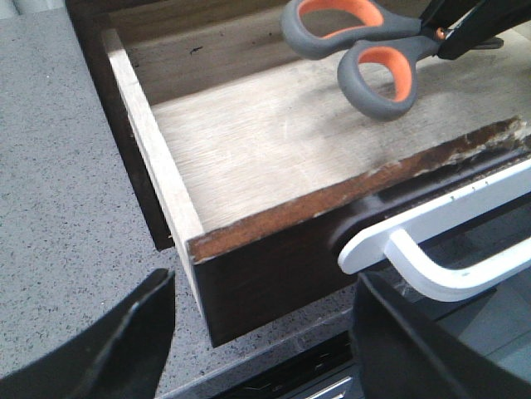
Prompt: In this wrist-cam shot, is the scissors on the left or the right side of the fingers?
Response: Right.

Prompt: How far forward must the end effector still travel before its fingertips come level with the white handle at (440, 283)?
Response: 1.1 inches.

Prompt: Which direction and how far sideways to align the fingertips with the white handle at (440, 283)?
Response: 2.5 inches to the right.

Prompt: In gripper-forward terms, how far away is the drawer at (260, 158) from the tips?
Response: 5.8 inches.

